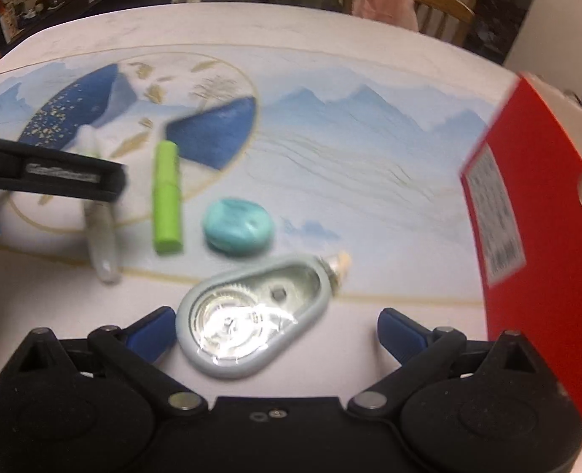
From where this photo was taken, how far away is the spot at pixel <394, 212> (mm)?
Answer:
213 mm, roughly.
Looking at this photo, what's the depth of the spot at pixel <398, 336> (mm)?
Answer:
About 119 mm from the camera.
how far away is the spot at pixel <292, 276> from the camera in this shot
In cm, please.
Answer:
About 16.1 cm.
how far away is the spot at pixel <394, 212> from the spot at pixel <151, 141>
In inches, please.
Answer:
About 7.6 in.
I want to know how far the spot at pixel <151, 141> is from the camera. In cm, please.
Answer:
I'd estimate 22.5 cm.
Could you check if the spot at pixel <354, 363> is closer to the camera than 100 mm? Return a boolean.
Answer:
False
